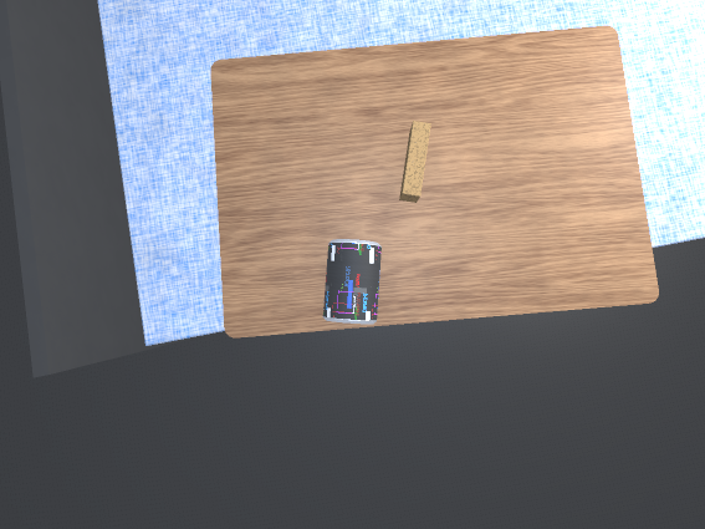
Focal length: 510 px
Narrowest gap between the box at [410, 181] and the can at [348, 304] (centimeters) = 7.6 centimeters
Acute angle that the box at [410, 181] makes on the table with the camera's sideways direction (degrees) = 81 deg
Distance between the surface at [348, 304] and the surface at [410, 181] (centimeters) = 19.1 centimeters
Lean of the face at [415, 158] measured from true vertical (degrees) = 89 deg
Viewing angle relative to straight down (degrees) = 4 deg
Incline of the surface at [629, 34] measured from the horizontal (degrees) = 0 deg
